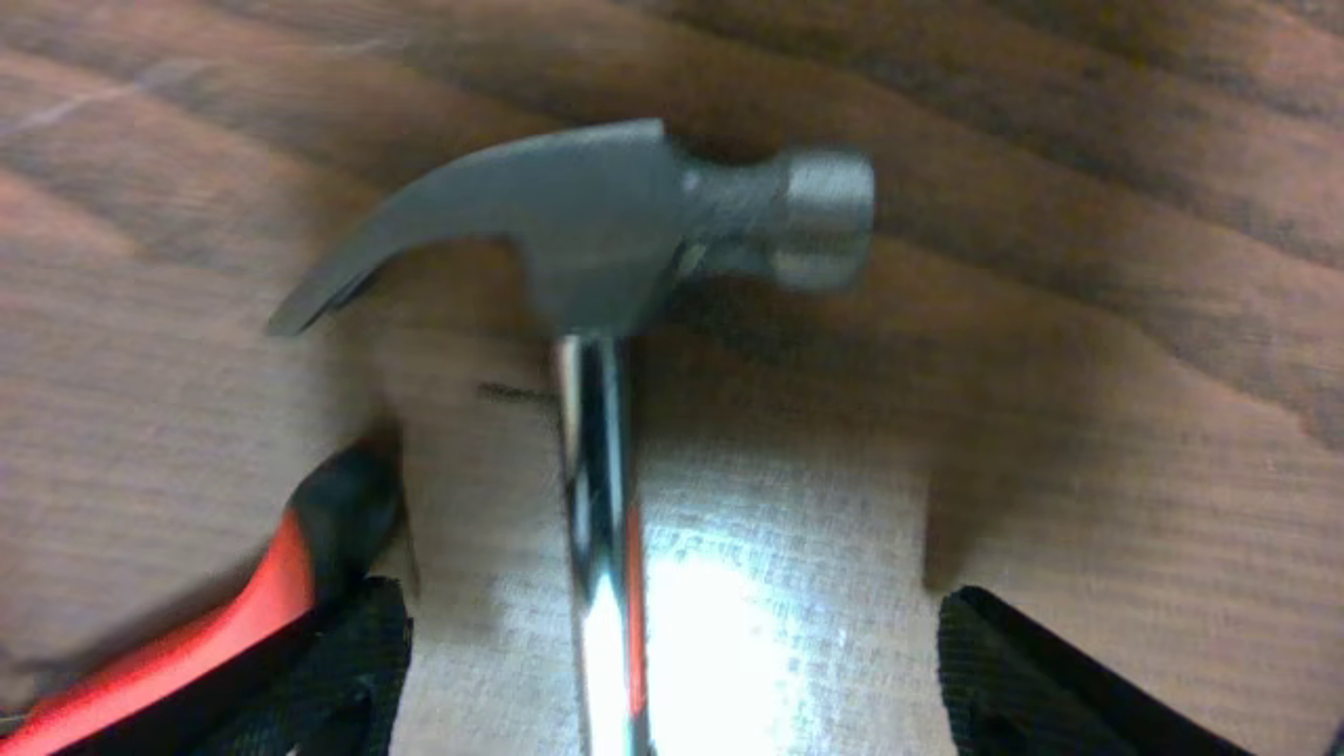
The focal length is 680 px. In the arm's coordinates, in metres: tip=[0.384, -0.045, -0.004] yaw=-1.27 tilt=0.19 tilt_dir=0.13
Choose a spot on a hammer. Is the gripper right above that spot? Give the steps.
Hammer: pixel (633, 219)
Going straight down, the gripper lands at: (669, 590)
Gap right in the picture: about -0.005 m
Gap up in the picture: about 0.055 m
Picture right, in the arm's axes = (cos(yaw), sin(yaw)) = (cos(-1.27), sin(-1.27)) = (0.296, -0.955)
Picture up, in the arm's axes = (-sin(yaw), cos(yaw)) = (0.955, 0.296)
Move = gap right * picture right + gap up * picture up = -0.005 * (0.296, -0.955) + 0.055 * (0.955, 0.296) = (0.051, 0.021) m
Target = tip + move = (0.384, -0.045) + (0.051, 0.021) = (0.435, -0.024) m
Distance to move = sqrt(0.051^2 + 0.021^2) = 0.055 m
Lined up (within 0.02 m)? 0.055 >= 0.02, so no
